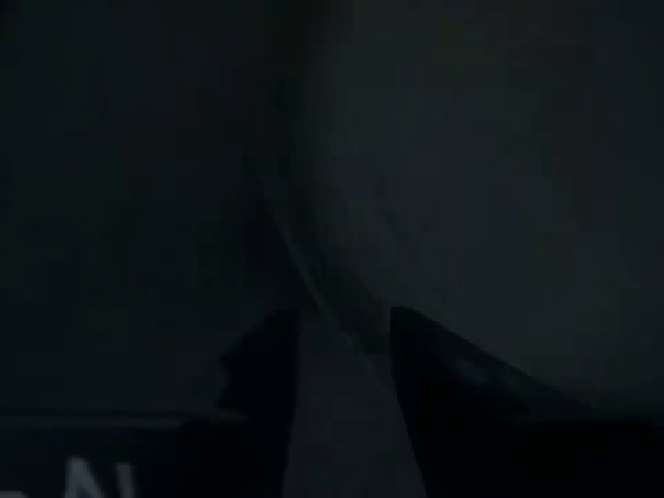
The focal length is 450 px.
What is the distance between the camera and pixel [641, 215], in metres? Its depth is about 0.166m.
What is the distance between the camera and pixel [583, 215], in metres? Its depth is about 0.161m.
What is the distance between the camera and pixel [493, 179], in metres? Its depth is about 0.155m.
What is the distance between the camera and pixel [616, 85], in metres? Its depth is about 0.159m.
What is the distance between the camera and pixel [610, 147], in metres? Its depth is about 0.163m.
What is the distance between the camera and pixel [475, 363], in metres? Its depth is about 0.076m.
